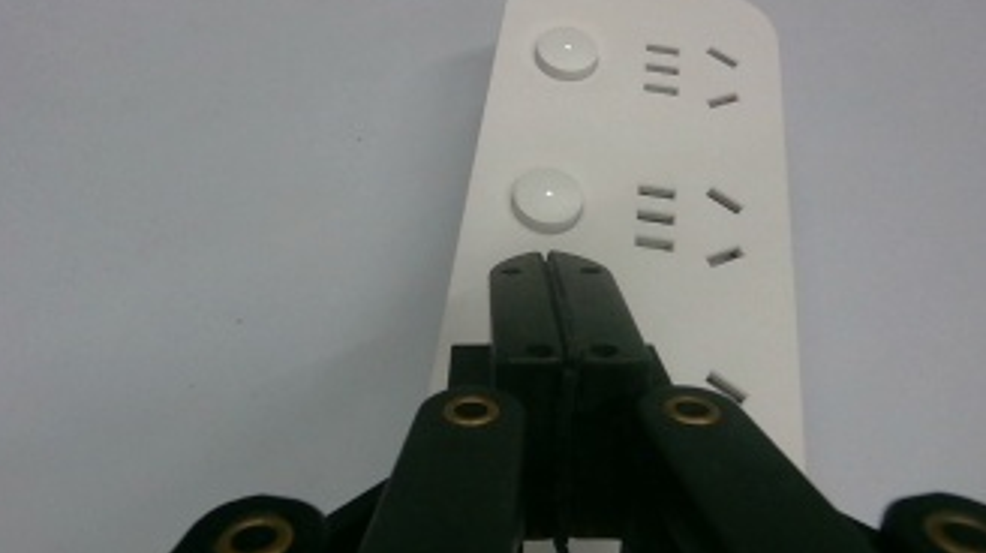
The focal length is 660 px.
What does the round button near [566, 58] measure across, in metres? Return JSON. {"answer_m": 0.014}
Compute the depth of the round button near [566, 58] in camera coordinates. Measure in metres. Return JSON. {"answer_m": 0.152}
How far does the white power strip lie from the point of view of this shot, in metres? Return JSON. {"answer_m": 0.142}
